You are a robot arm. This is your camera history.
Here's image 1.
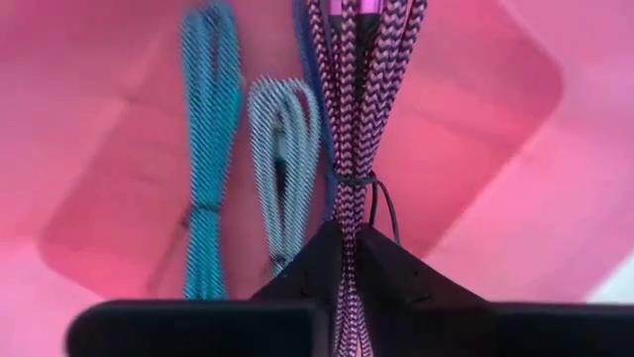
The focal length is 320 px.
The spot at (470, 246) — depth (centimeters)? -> 17.5cm.
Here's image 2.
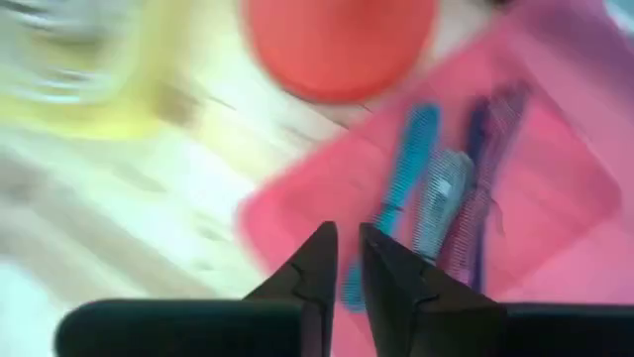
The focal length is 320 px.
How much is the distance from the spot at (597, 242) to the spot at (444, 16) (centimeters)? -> 21.5cm.
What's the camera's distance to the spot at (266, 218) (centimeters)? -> 26.3cm.
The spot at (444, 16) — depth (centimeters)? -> 25.6cm.
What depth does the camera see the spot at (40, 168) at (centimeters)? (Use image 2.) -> 27.3cm.
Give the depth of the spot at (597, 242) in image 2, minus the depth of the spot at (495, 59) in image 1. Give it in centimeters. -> 9.7cm.
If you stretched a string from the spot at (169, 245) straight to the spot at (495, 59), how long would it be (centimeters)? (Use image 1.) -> 18.4cm.
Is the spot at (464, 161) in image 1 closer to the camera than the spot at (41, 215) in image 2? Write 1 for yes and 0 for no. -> 1
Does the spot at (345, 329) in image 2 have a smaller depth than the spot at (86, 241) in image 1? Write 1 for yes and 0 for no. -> 0
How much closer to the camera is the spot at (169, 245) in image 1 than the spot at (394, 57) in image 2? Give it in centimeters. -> 7.0cm.
